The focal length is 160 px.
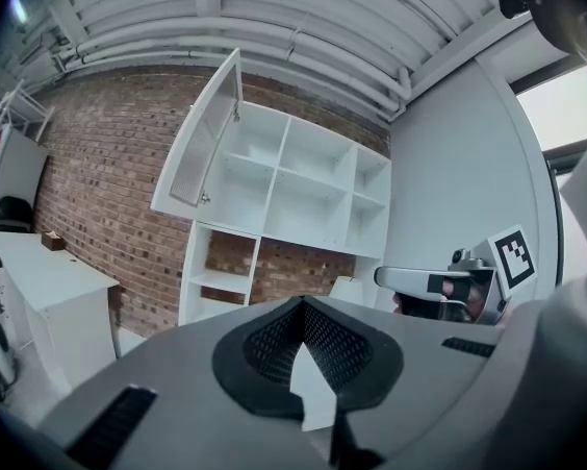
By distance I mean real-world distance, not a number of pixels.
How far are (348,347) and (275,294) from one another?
985mm

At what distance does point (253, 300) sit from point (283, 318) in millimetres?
970

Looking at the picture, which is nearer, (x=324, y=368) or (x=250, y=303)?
(x=324, y=368)

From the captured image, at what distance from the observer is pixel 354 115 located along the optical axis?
1162 millimetres

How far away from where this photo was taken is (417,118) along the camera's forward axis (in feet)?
3.045

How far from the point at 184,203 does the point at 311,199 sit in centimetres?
71.2

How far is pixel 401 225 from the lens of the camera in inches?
42.00

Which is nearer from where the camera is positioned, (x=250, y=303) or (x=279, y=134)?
(x=279, y=134)

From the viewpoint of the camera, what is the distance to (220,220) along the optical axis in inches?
32.30

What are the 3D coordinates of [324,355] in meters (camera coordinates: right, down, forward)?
(0.018, 0.076, 0.085)

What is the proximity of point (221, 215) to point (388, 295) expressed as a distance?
125.5 centimetres

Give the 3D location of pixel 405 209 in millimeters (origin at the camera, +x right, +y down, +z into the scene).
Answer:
(865, -183, 1046)

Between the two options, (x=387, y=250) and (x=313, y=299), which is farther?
(x=387, y=250)

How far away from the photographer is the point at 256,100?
3.088 ft

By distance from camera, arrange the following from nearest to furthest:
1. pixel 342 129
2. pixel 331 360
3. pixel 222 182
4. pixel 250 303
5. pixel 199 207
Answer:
pixel 331 360, pixel 199 207, pixel 222 182, pixel 250 303, pixel 342 129

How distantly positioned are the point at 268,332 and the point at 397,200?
1412 millimetres

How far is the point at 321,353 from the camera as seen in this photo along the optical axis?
8.8cm

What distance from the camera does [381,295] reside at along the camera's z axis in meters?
1.093

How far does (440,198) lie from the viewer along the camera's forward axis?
777mm

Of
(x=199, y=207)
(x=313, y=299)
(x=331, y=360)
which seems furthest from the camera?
(x=199, y=207)

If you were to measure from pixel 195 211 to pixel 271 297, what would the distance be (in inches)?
27.30

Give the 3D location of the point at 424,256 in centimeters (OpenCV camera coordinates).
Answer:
(85.5, 15.8, 85.1)

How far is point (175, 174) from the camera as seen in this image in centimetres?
36.2
